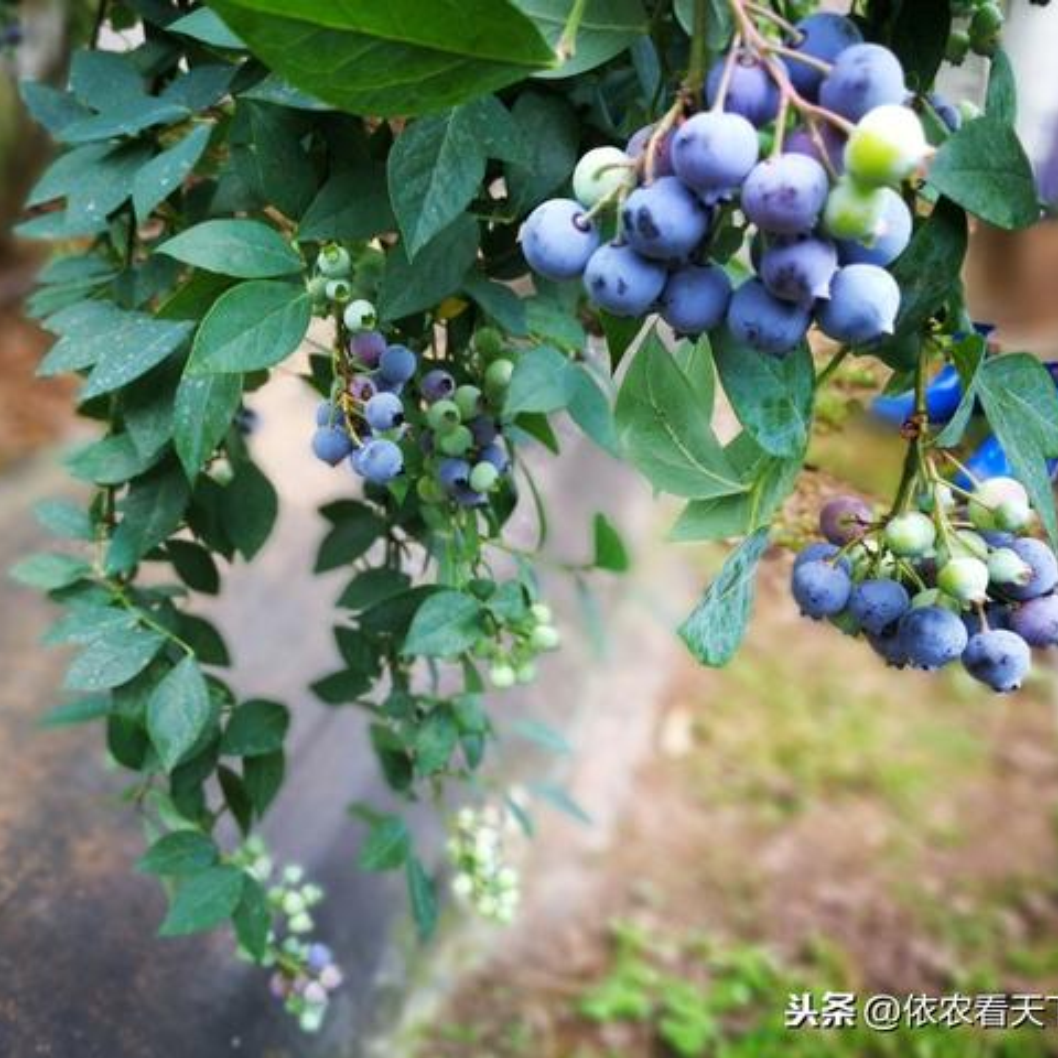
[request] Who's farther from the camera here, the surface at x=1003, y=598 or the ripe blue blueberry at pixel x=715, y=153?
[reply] the surface at x=1003, y=598
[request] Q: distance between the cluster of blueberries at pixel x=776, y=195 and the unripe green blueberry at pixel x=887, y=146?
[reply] 2.0cm
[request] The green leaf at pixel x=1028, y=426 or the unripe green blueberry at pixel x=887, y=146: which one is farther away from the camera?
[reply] the green leaf
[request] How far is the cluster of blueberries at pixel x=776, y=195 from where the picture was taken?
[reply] 28.8cm
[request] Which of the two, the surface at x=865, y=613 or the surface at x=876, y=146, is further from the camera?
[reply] the surface at x=865, y=613
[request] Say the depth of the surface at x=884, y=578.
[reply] 36.6cm
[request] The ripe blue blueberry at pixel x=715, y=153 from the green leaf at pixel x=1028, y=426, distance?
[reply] 12.5cm
